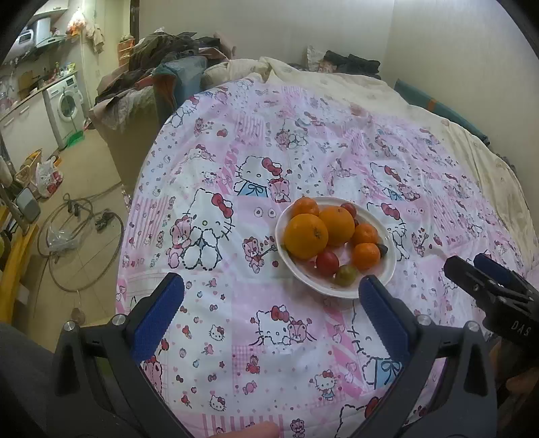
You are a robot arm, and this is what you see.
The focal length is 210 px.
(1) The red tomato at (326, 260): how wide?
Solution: ~3.2 centimeters
